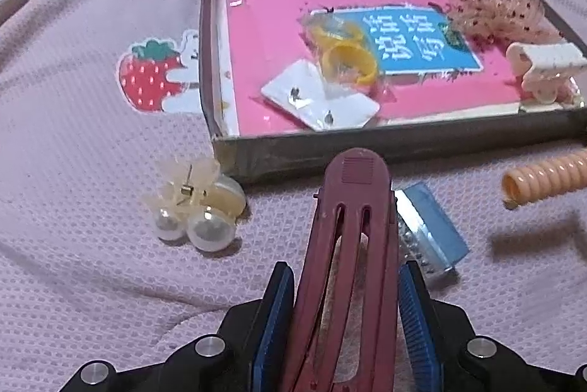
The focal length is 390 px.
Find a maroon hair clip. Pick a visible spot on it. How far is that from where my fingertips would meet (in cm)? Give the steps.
Where the fingertips would meet: pixel (342, 282), depth ≈ 13.1 cm
Maroon hair clip: pixel (342, 303), depth ≈ 10.9 cm
Ahead = object depth - fingertip depth = 10.9 - 13.1 = -2.2 cm
Right of the fingertips ≈ 0.0 cm
Down from the fingertips ≈ 0.1 cm
Total distance = √(ahead² + right² + down²) = √((-2.2)² + 0.0² + 0.1²) = 2.2 cm
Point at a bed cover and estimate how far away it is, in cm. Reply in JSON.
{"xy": [61, 284], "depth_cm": 14.7}
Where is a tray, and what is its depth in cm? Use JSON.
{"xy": [408, 142], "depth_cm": 20.0}
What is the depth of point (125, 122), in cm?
20.9
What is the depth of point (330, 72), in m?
0.234
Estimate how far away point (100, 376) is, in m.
0.063
